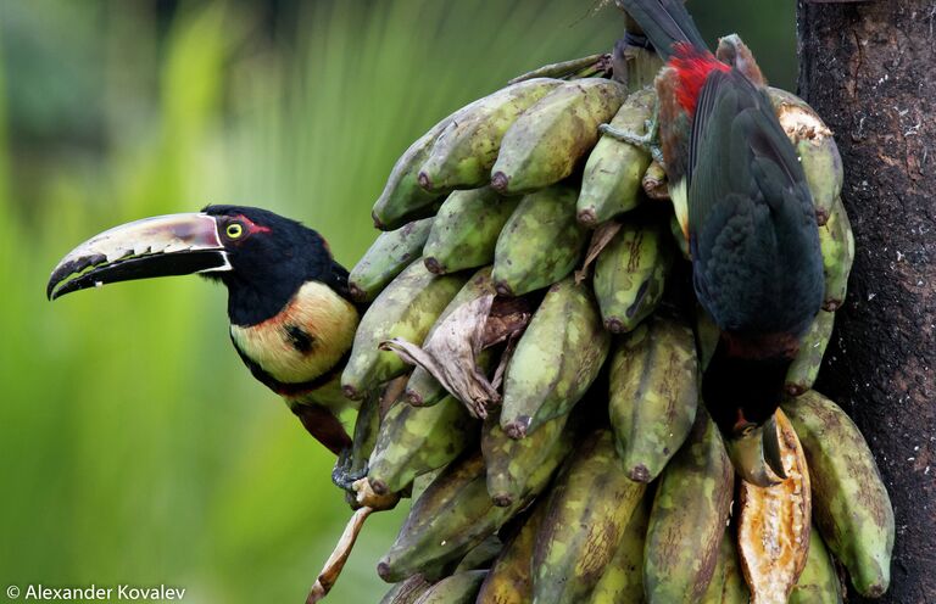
Depth difference? the collared aracari at (261, 296) vs. the green banana at (845, 492). 33.0cm
What is the depth value of point (268, 305)? 124.7cm
How far is it from the green banana at (845, 492) over to the collared aracari at (261, 296)? 47.2cm
What's the camera depth reading for point (928, 306)? 96.4cm
